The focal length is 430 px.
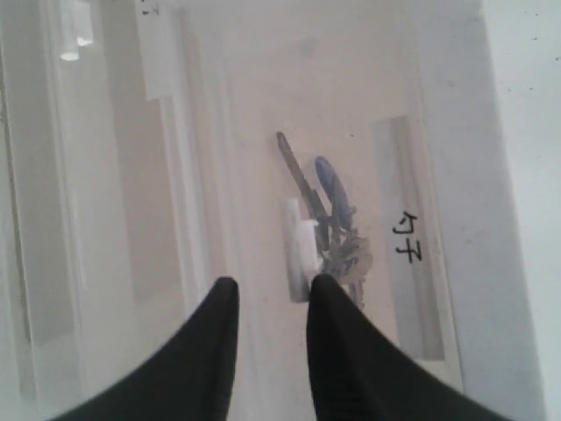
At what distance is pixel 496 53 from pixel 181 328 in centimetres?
53.7

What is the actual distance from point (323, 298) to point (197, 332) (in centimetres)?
3.1

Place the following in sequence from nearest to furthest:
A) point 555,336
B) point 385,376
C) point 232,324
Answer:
point 385,376 < point 232,324 < point 555,336

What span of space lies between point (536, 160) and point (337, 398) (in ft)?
1.592

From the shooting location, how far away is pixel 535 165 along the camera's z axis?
1.568 feet

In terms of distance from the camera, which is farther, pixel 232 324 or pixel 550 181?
pixel 550 181

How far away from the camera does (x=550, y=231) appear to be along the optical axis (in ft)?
1.516

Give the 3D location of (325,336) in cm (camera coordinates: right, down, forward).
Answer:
(1.0, 3.1, 9.3)

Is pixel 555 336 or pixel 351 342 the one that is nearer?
pixel 351 342

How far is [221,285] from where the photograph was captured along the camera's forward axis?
0.357 ft

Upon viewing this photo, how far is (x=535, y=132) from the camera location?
0.483 meters

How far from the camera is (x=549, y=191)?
0.468 metres

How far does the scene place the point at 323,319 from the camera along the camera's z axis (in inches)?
3.75

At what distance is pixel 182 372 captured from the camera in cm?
7.2

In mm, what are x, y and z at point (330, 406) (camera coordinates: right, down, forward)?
(10, 43, 88)

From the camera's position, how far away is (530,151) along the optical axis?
1.581 ft

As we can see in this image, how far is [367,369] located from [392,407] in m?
0.012

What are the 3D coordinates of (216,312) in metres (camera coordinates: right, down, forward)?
(-0.014, 0.027, 0.094)

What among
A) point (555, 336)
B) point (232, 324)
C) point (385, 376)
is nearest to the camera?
point (385, 376)

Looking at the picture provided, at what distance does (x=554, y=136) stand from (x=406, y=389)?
502 mm

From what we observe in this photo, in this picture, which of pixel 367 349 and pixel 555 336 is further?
pixel 555 336

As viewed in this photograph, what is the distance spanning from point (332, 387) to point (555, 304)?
461 mm

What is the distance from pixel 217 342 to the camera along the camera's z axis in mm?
88
